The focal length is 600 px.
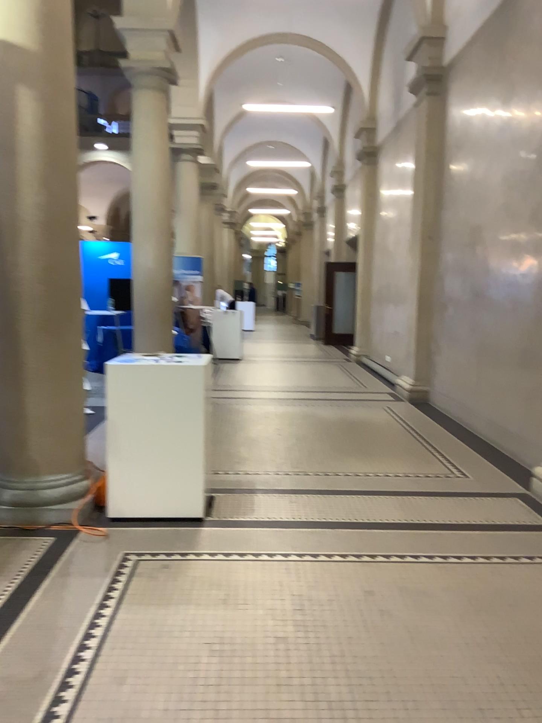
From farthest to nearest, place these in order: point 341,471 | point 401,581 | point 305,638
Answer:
point 341,471
point 401,581
point 305,638

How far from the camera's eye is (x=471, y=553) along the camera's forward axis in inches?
131

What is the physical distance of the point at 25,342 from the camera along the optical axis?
360 centimetres

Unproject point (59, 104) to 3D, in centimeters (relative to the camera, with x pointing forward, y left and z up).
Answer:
(357, 125, 148)

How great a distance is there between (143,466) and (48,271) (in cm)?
132

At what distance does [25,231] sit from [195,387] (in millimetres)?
1357

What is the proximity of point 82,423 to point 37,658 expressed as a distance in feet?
5.88

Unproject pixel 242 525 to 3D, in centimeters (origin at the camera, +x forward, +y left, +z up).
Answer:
(371, 17, -106)

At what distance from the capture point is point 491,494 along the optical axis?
4309 mm

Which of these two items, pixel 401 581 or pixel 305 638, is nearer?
pixel 305 638

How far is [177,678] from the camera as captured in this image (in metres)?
2.25

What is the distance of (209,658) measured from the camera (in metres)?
2.37

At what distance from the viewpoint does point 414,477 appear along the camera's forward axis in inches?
183

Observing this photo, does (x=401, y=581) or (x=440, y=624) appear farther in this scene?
(x=401, y=581)

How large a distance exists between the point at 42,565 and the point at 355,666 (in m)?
1.71

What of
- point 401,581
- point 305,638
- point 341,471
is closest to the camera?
point 305,638

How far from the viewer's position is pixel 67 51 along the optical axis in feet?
11.8

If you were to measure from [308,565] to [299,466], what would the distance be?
168 centimetres

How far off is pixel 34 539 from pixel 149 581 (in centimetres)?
88

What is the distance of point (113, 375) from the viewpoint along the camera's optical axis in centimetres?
367

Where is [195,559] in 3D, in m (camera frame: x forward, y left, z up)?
(3.22, 0.40, -1.11)

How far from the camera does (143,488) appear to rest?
3730 millimetres
